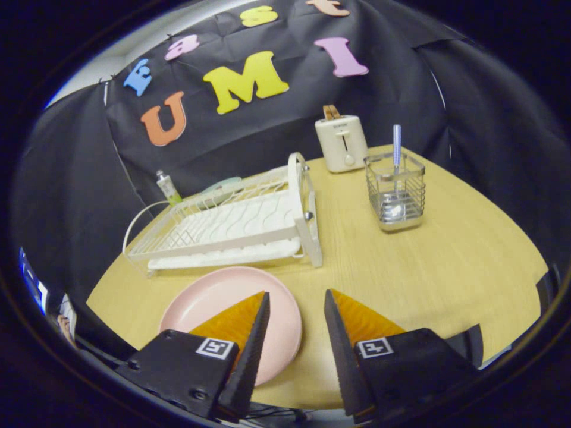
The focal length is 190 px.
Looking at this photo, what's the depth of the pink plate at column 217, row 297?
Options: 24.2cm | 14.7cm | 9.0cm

24.2cm

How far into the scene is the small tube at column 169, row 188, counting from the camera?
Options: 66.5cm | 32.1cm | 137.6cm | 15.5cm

66.5cm

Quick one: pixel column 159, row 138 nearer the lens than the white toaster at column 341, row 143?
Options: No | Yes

No

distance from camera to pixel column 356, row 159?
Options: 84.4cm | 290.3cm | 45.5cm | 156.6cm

45.5cm

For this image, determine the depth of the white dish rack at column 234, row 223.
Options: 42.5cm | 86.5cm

42.5cm

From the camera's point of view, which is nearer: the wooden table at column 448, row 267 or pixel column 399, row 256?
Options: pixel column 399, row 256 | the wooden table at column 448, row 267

the wooden table at column 448, row 267

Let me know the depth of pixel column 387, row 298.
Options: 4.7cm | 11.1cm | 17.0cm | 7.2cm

17.0cm

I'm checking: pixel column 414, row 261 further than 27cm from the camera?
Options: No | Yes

No

